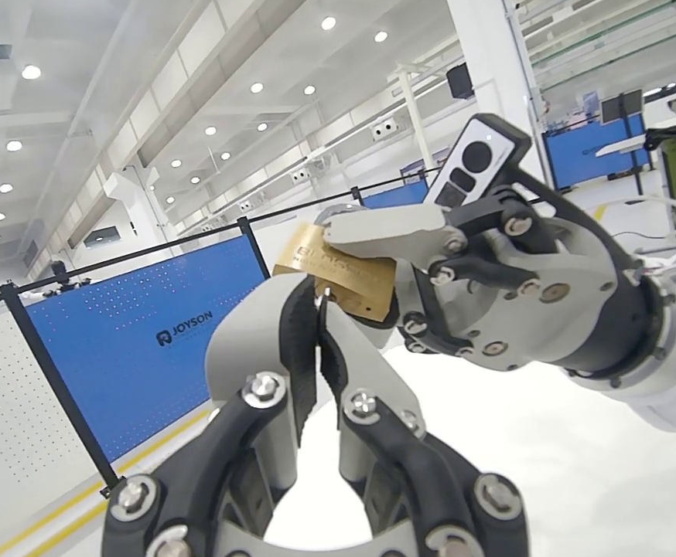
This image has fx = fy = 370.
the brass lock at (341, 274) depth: 14.1cm
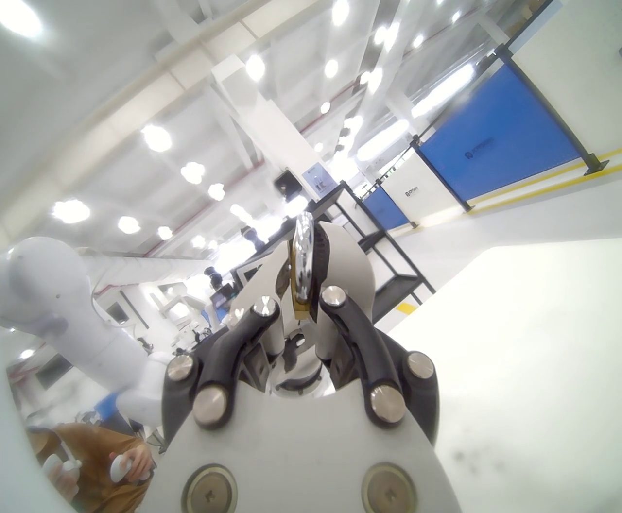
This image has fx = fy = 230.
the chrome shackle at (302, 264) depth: 10.9cm
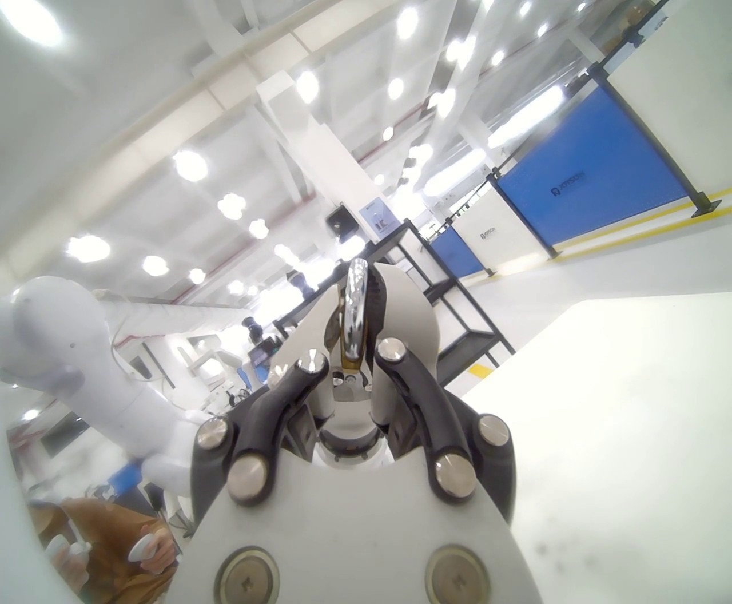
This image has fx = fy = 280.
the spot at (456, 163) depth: 537.6cm
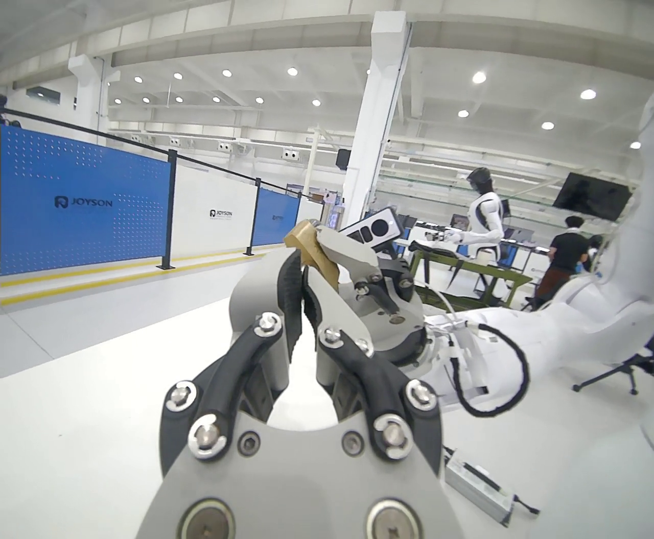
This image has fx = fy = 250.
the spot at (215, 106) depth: 593.0cm
